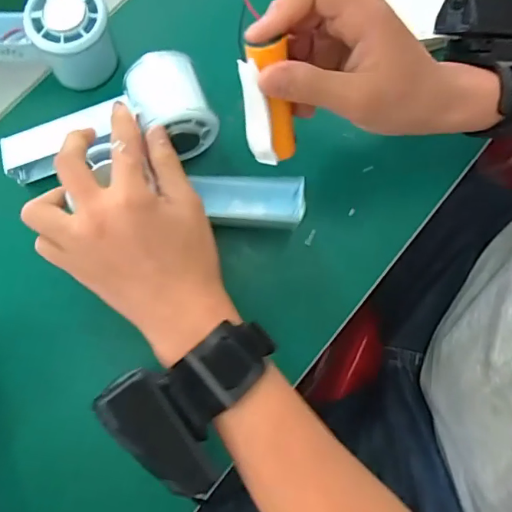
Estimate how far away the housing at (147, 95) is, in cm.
33.6
